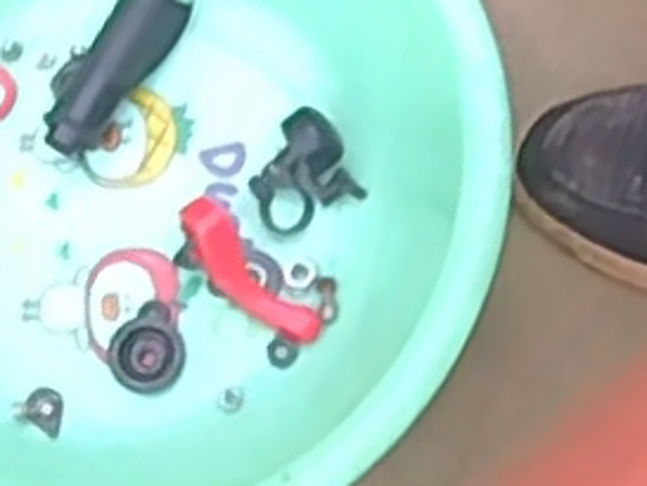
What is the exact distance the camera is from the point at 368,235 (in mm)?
727

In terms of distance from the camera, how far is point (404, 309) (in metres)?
0.718

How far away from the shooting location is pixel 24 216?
2.417 feet

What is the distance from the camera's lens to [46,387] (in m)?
0.710

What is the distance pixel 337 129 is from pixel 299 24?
0.057 meters

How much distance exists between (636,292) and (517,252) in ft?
0.202

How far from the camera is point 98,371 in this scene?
71.1cm

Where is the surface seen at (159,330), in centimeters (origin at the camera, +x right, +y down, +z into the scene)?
(-7.9, 4.2, 71.4)

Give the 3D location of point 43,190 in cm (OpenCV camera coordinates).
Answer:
(-14.1, -2.7, 74.1)

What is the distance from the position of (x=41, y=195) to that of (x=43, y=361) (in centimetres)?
8.5

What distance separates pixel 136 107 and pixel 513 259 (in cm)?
20.7

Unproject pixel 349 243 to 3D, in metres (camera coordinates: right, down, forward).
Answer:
(0.013, 0.000, 0.726)

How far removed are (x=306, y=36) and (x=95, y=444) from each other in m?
0.227

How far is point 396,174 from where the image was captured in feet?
2.405

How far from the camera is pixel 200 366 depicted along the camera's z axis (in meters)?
0.711

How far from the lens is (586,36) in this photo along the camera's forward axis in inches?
30.20

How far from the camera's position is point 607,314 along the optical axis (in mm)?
717

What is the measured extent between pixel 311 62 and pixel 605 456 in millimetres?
553
